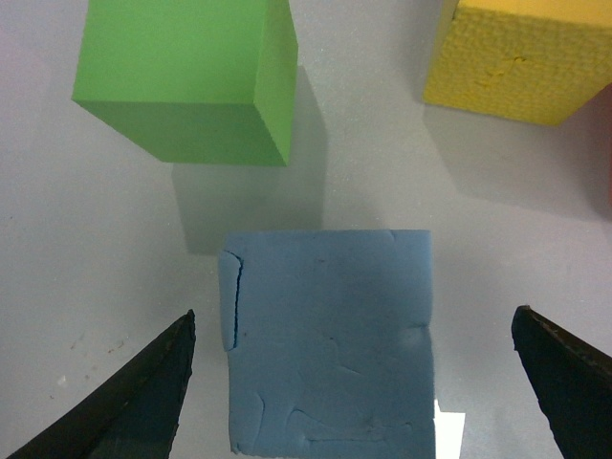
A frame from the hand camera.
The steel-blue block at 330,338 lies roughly 0.3 in from the fingertips.
